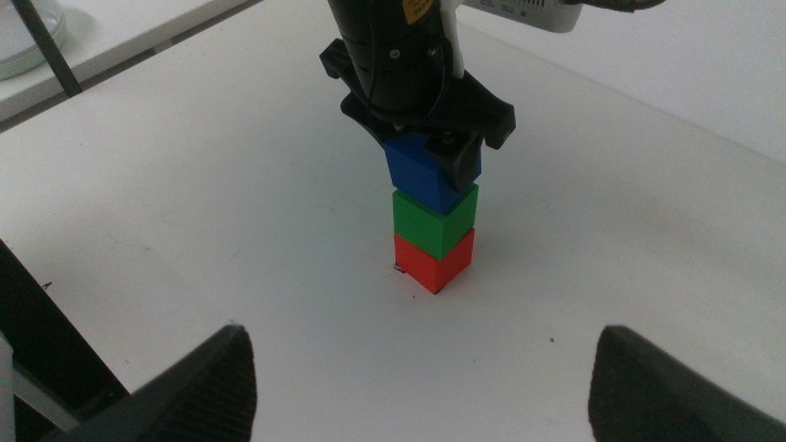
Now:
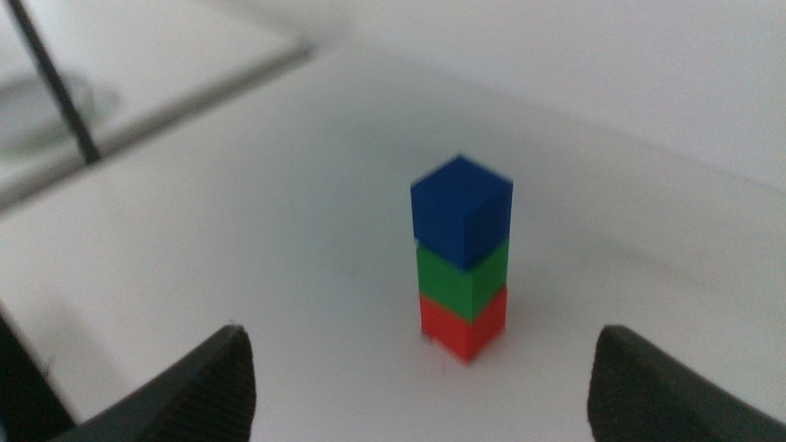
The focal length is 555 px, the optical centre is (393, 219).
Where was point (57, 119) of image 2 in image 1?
[30, 42]
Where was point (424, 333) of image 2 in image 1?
[397, 267]
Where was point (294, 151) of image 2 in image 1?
[274, 85]
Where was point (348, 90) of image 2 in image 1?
[327, 21]
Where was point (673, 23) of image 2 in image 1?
out of view
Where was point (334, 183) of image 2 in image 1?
[314, 120]
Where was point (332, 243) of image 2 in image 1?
[312, 181]
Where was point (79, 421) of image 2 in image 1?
[81, 342]
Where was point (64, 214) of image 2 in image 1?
[47, 143]
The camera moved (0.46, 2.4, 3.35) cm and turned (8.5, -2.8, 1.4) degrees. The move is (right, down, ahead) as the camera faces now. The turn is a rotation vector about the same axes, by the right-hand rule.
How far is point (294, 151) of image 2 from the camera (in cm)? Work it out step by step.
Match in image 1: (274, 85)
Lens distortion: small
With the camera's turn undone = (274, 85) rotated by (-8.5, 2.8, -1.4) degrees = (302, 173)
Parallax in y = 173 − 151 = 22 px
Pixels from centre = 173 − 219 = -46 px
Depth = (focal length × move down − pixels from centre × move ahead) / parallax = (555 × 2.4 − (-46) × 3.35) / 22 = (1332 − (-154.1)) / 22 = 1486.1 / 22 = 67.5 cm
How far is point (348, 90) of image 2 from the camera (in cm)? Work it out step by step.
Match in image 1: (327, 21)
Lens distortion: small
With the camera's turn undone = (327, 21) rotated by (-8.5, 2.8, -1.4) degrees = (353, 112)
Parallax in y = 112 − 90 = 22 px
Pixels from centre = 112 − 219 = -107 px
Depth = (focal length × move down − pixels from centre × move ahead) / parallax = (555 × 2.4 − (-107) × 3.35) / 22 = (1332 − (-358.45)) / 22 = 1690.45 / 22 = 76.8 cm
